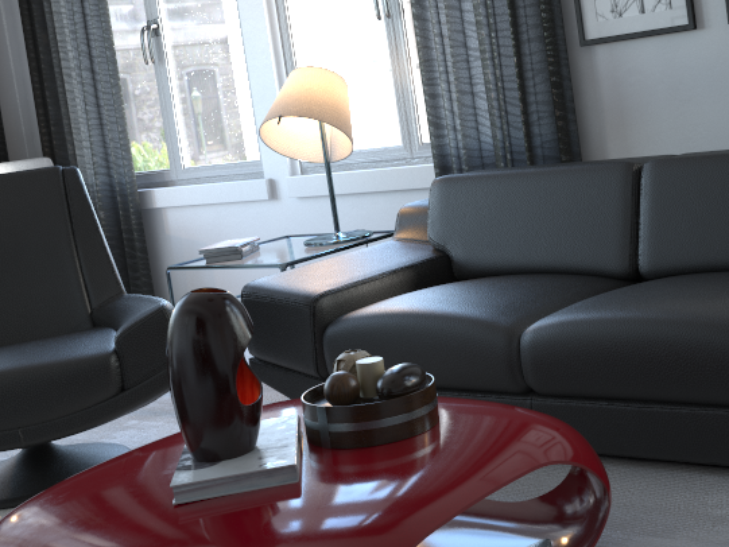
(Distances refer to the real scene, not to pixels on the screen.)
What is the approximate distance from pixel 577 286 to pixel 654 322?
573 mm

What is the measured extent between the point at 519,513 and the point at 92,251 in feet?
5.70

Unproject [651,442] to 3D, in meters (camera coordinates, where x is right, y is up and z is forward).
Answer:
(0.61, -0.36, 2.55)

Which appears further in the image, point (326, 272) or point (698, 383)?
point (326, 272)

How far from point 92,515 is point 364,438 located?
45 centimetres

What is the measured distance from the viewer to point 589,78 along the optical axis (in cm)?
393

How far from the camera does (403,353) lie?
2947 millimetres

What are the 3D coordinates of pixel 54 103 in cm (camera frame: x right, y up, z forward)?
(-148, 82, 583)

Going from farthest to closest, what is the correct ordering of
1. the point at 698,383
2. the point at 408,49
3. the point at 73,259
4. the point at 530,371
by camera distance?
1. the point at 408,49
2. the point at 73,259
3. the point at 530,371
4. the point at 698,383

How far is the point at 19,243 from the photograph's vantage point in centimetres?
359

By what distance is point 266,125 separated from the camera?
407cm

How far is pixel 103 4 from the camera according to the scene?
5.42 m

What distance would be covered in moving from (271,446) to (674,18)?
87.9 inches

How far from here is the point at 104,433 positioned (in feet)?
12.3

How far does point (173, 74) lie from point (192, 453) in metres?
3.65

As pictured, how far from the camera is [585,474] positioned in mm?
2281

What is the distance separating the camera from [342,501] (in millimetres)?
1848

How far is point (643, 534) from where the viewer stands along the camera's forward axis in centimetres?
226

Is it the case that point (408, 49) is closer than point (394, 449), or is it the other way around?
point (394, 449)

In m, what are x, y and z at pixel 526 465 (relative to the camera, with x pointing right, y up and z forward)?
(0.26, -0.31, 1.96)

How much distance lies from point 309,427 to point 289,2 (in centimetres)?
305

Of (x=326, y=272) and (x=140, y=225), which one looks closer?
(x=326, y=272)

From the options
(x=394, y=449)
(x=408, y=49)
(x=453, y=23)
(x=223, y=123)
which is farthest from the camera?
(x=223, y=123)
